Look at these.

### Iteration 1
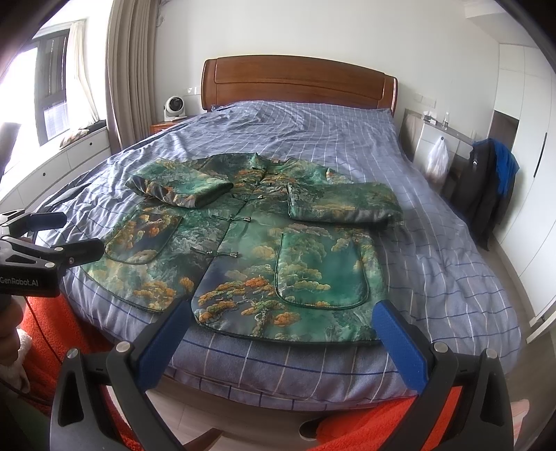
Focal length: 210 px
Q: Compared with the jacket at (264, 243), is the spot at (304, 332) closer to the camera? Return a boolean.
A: True
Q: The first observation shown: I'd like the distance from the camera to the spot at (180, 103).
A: Around 2024 mm
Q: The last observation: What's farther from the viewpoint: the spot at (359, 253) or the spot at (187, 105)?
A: The spot at (187, 105)

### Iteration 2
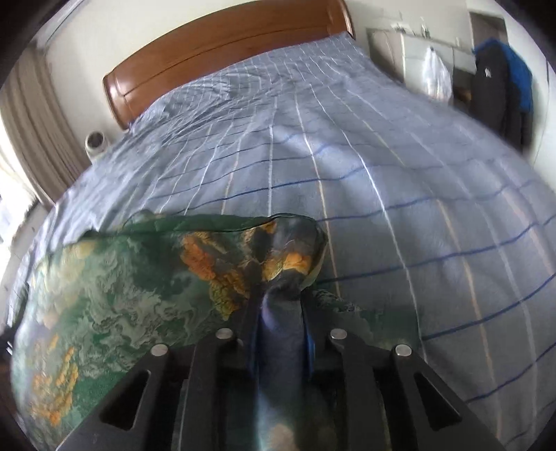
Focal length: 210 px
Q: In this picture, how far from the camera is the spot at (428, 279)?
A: Around 111 mm
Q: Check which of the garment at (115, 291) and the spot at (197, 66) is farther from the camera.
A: The spot at (197, 66)
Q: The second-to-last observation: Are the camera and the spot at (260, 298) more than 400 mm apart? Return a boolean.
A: False
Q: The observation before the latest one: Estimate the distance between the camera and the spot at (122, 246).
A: Around 312 mm
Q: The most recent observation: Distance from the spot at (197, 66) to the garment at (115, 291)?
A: Around 1514 mm
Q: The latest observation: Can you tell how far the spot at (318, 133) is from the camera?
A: Around 274 mm
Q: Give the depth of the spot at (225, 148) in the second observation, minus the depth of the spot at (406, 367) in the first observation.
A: 261 mm
